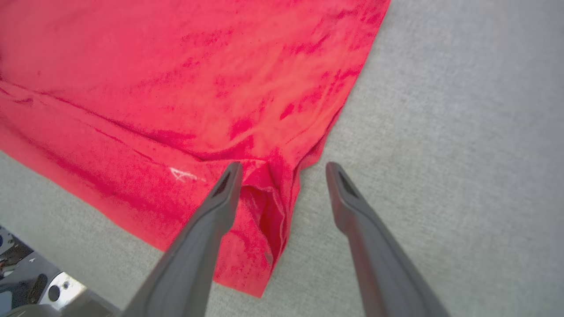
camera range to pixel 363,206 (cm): 7.9
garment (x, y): 198,66
